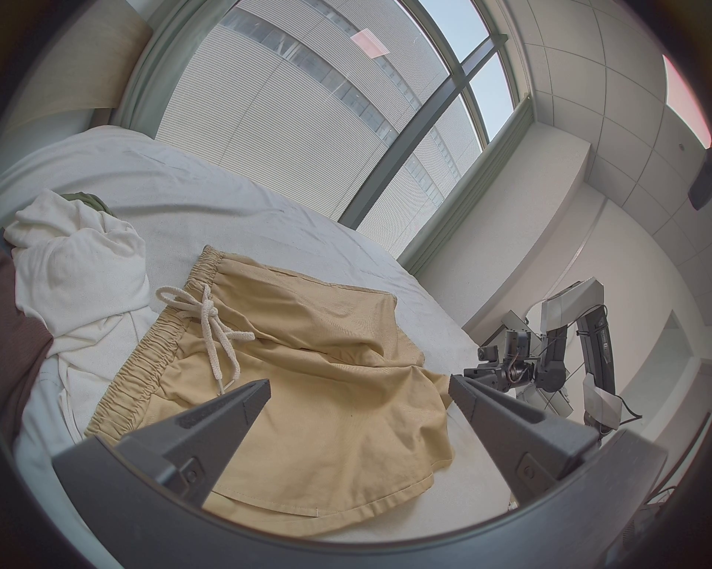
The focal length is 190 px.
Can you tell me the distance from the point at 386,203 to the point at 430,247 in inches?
28.35

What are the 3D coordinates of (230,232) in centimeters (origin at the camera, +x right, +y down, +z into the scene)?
(-26.8, -11.4, 36.0)

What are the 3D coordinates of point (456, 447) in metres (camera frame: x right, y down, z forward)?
(0.180, 0.290, 0.252)

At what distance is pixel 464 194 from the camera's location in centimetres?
163.5

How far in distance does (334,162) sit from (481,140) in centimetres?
164.6

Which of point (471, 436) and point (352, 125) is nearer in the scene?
point (471, 436)

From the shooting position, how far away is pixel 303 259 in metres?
0.48

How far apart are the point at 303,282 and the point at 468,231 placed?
2.04 m

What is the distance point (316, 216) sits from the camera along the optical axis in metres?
1.00

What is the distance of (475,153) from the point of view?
5.100 ft

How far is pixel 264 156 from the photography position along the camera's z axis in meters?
0.92

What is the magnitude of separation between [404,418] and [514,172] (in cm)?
258.4

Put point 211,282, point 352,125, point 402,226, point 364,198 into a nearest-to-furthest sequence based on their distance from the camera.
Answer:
point 211,282, point 352,125, point 364,198, point 402,226

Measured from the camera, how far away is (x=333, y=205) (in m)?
1.39

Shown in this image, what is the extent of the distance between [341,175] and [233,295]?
1.32 metres

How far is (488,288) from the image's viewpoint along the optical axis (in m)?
1.66

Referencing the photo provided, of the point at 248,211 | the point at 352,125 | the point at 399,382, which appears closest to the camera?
the point at 399,382

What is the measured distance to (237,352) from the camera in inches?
6.68

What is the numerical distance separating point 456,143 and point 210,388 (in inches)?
84.36

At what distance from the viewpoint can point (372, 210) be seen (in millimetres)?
1460

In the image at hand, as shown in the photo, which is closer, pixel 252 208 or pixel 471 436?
pixel 471 436

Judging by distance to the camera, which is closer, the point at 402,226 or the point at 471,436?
the point at 471,436

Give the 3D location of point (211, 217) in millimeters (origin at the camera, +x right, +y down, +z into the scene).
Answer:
(-318, -149, 349)
